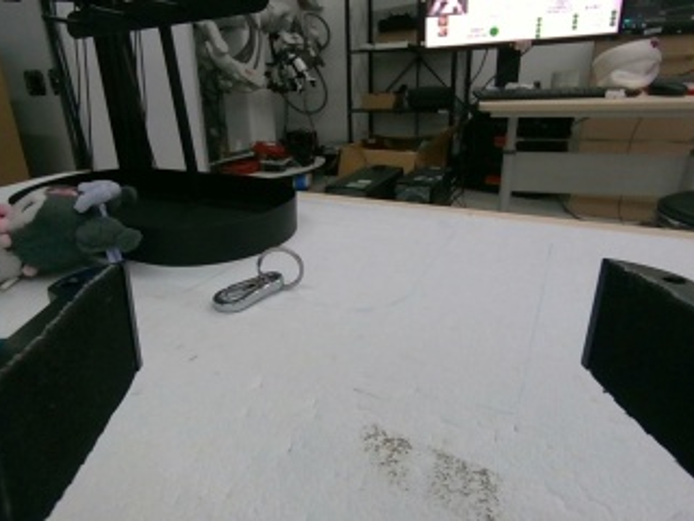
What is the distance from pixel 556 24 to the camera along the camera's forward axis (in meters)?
1.507

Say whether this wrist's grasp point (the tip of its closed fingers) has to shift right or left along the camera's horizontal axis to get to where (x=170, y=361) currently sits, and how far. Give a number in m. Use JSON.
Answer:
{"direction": "left", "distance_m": 0.088}

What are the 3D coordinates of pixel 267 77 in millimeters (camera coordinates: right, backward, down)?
(-503, -2941, -1159)

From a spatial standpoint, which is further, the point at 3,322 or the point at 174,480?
the point at 3,322

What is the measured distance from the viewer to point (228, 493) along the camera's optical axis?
15.8 centimetres

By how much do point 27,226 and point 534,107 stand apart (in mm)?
1330

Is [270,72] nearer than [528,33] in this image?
No

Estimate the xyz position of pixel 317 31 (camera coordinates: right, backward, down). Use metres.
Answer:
(-0.205, -3.227, -1.577)

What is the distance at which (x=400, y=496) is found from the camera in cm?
15.8

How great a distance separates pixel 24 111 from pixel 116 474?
2508mm

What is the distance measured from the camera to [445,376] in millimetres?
216

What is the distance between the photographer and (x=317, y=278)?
31.6cm

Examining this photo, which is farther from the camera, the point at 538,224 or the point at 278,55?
the point at 278,55

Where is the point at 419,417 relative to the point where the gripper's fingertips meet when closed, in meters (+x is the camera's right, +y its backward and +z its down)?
(0.029, -0.079, 0.057)

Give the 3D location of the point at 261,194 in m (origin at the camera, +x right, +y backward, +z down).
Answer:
(-0.085, -0.460, -0.065)

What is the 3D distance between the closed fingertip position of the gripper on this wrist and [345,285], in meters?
0.193

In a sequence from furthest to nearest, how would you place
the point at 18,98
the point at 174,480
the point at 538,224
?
the point at 18,98 > the point at 538,224 > the point at 174,480

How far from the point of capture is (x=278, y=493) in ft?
0.520

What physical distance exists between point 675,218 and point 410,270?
92.2 centimetres

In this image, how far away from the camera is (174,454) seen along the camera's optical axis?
0.174 m

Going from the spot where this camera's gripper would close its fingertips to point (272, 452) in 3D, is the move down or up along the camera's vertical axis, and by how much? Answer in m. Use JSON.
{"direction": "down", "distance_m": 0.066}

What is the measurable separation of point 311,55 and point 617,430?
3.228 meters

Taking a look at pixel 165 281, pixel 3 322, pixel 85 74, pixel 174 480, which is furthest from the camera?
pixel 85 74

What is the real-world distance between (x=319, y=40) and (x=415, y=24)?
0.699 m

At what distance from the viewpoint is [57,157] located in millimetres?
2087

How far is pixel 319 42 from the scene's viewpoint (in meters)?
3.254

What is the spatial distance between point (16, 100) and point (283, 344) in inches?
98.66
